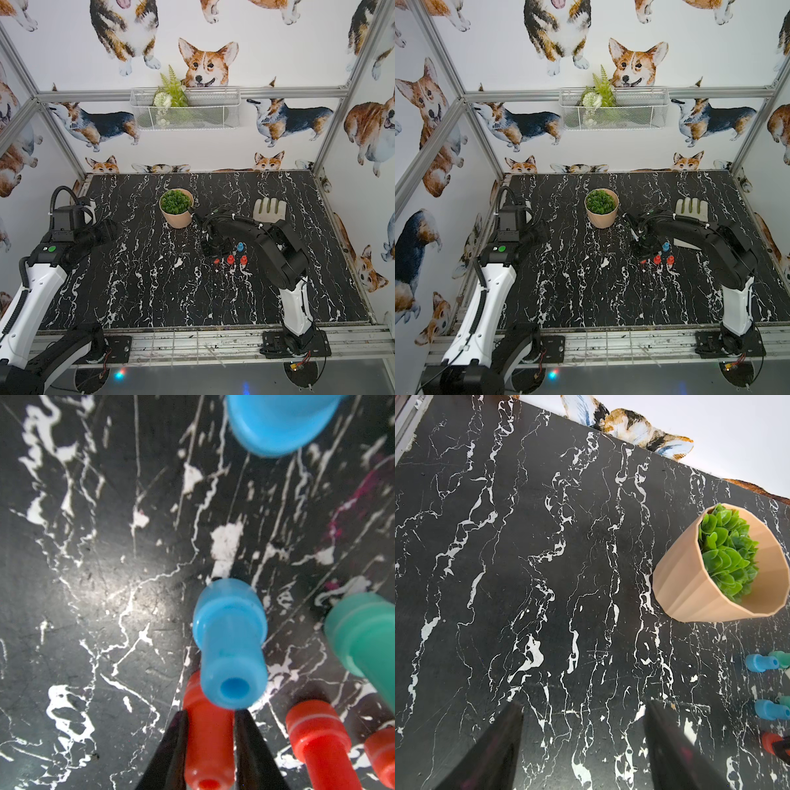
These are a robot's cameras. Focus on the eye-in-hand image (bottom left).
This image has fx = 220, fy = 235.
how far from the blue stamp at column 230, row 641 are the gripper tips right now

5.3 cm

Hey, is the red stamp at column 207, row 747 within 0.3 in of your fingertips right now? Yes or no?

no

